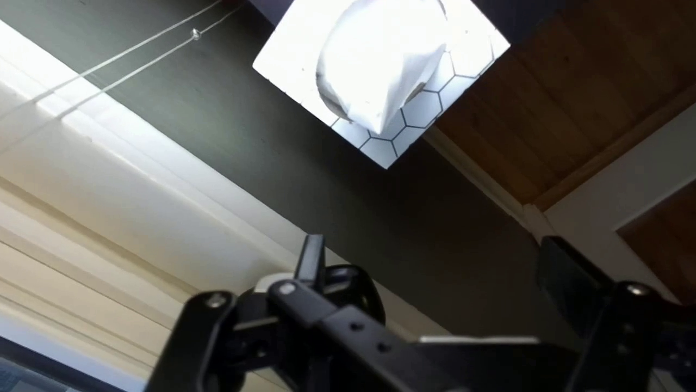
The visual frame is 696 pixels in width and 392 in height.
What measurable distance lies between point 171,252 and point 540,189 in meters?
1.212

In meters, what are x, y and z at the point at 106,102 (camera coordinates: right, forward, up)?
(-0.151, 0.246, 0.058)

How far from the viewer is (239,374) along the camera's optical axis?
109 millimetres

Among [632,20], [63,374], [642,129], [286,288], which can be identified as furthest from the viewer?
[642,129]

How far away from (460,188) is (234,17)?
2.024ft

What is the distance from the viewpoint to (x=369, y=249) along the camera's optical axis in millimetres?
442

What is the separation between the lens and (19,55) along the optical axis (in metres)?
0.211

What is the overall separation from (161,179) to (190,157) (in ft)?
0.225

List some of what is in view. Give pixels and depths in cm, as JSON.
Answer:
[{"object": "windowsill", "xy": [157, 201], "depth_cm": 22.6}]

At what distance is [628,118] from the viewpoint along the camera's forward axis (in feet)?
3.609

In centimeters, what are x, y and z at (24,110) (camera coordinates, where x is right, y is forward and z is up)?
(-16.3, 19.9, 4.3)

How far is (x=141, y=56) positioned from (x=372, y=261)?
0.296 m

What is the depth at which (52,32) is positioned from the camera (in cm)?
30.3

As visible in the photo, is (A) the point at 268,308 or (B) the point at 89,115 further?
(B) the point at 89,115

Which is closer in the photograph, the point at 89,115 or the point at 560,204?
the point at 89,115

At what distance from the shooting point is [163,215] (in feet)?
0.755

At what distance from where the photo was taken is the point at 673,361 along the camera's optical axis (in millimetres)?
114

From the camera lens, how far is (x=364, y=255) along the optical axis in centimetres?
42.6
